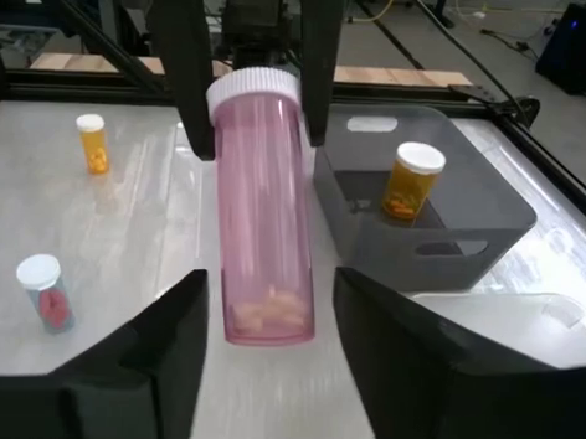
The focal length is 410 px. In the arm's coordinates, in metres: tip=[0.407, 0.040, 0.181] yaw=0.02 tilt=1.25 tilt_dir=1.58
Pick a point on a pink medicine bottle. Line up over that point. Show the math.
Pink medicine bottle: at (252, 97)
Spot straight below the gripper: (280, 290)
Gap right in the picture: about -0.011 m
Gap up in the picture: about 0.017 m
Picture right, in the arm's axes = (cos(yaw), sin(yaw)) = (cos(0.02), sin(0.02)) = (1.000, 0.020)
Picture up, in the arm's axes = (-sin(yaw), cos(yaw)) = (-0.020, 1.000)
Move = gap right * picture right + gap up * picture up = -0.011 * (1.000, 0.020) + 0.017 * (-0.020, 1.000) = (-0.011, 0.017) m
Target = tip + move = (0.407, 0.040) + (-0.011, 0.017) = (0.396, 0.057) m
Distance to move = sqrt((-0.011)^2 + 0.017^2) = 0.02025 m
Lined up before moving (within 0.02 m)? 0.02025 >= 0.02, so no
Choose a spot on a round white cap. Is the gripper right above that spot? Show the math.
Round white cap: at (37, 268)
Spot straight below the gripper: (280, 290)
Gap right in the picture: about -0.140 m
Gap up in the picture: about 0.114 m
Picture right, in the arm's axes = (cos(yaw), sin(yaw)) = (cos(0.02), sin(0.02)) = (1.000, 0.020)
Picture up, in the arm's axes = (-sin(yaw), cos(yaw)) = (-0.020, 1.000)
Move = gap right * picture right + gap up * picture up = -0.140 * (1.000, 0.020) + 0.114 * (-0.020, 1.000) = (-0.142, 0.111) m
Target = tip + move = (0.407, 0.040) + (-0.142, 0.111) = (0.265, 0.151) m
Distance to move = sqrt((-0.142)^2 + 0.111^2) = 0.180 m
Lined up (within 0.02 m)? 0.180 >= 0.02, so no
